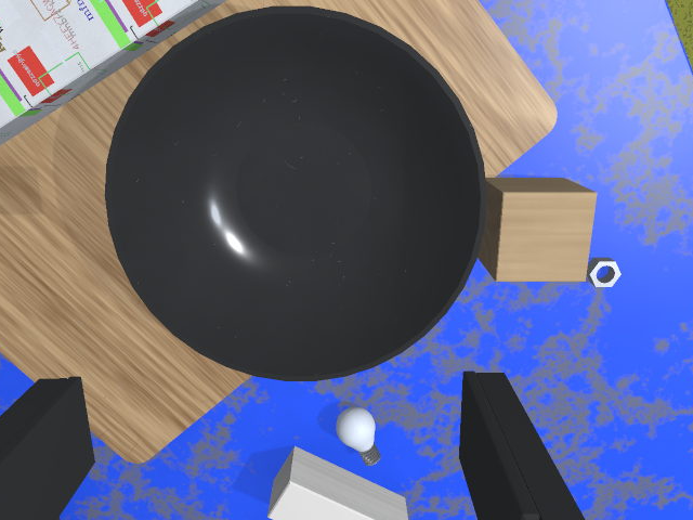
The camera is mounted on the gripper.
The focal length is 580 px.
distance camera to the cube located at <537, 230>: 290 millimetres
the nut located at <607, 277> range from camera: 344 millimetres
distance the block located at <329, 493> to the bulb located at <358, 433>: 43 millimetres
